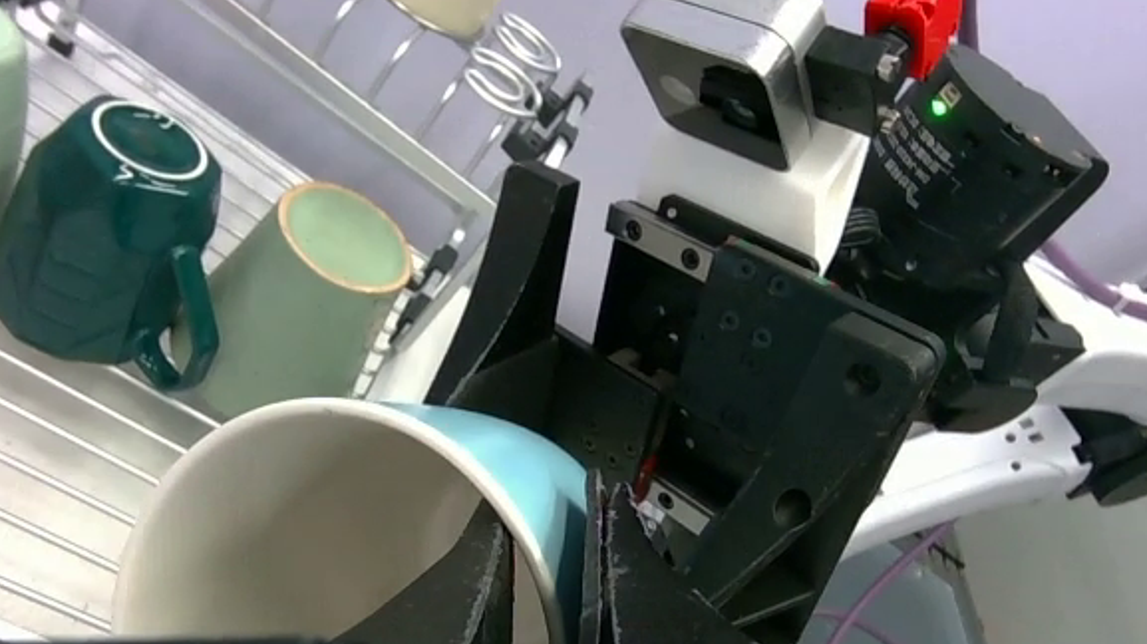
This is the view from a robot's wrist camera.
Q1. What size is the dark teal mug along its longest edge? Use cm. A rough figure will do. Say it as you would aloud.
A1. thirteen centimetres

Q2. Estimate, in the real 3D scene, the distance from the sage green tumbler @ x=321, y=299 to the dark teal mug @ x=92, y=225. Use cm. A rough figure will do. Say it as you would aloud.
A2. ten centimetres

